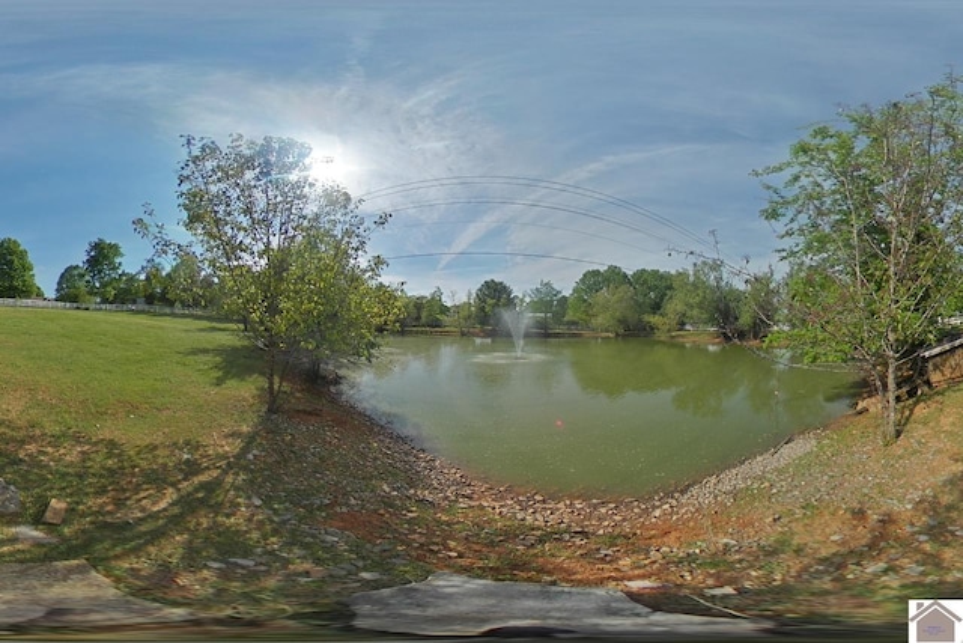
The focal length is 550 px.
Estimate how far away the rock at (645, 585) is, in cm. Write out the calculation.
Endpoints: (624, 586), (662, 583)
Actual size ≈ 33.8 cm
Size in pixels = √((662 - 624)² + (586 - 583)²) = 38 px
Distance = focal length · actual size / size in pixels = 550 · 33.8 / 38 = 489.2 cm
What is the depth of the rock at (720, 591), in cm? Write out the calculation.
Endpoints: (704, 593), (736, 589)
Actual size ≈ 27.3 cm
Size in pixels = √((736 - 704)² + (593 - 589)²) = 32 px
Distance = focal length · actual size / size in pixels = 550 · 27.3 / 32 = 469.2 cm
